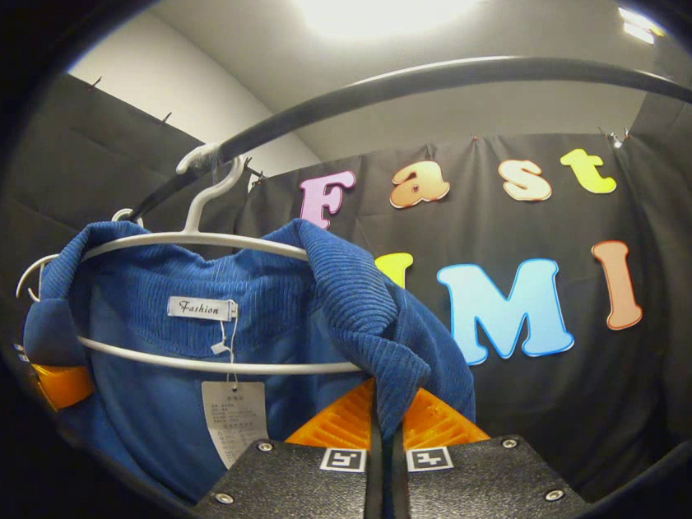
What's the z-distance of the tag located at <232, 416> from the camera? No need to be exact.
15 cm.

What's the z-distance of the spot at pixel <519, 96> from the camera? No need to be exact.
144 cm.

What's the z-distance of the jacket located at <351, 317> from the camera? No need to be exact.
13 cm.

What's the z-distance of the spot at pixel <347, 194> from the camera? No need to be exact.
110 cm.

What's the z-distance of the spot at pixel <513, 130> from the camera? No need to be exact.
189 cm.

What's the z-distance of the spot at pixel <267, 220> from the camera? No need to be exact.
119 cm.

